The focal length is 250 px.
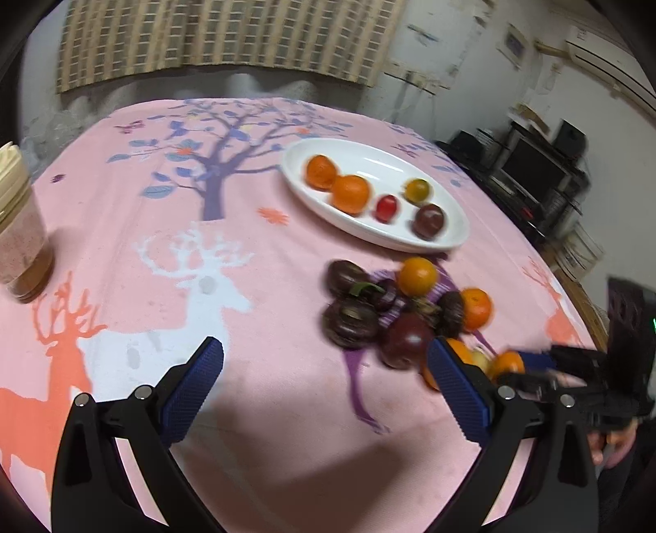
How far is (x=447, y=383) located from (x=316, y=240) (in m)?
0.175

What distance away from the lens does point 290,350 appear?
15.7cm

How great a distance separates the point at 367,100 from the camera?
3.232 ft

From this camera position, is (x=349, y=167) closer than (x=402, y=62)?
Yes

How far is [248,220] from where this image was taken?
0.227 meters

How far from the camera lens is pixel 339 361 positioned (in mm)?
162

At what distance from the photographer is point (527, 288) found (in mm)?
284

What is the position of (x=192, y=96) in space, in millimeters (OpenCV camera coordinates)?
(-539, -710, 748)

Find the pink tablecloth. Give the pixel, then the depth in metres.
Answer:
(254, 287), 0.182 metres

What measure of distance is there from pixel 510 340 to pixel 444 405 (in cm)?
12.9

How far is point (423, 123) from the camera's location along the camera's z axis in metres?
1.124

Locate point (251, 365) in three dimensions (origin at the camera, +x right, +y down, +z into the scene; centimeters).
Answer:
(-4.5, 5.9, 14.3)

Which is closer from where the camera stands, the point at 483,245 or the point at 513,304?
the point at 513,304

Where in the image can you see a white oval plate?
[453,240]

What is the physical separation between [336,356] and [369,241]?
11.4cm

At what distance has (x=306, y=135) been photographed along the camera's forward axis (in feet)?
1.379

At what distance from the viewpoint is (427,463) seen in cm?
11.9

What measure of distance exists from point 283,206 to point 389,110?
1130 millimetres

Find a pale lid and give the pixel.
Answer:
(10,179)
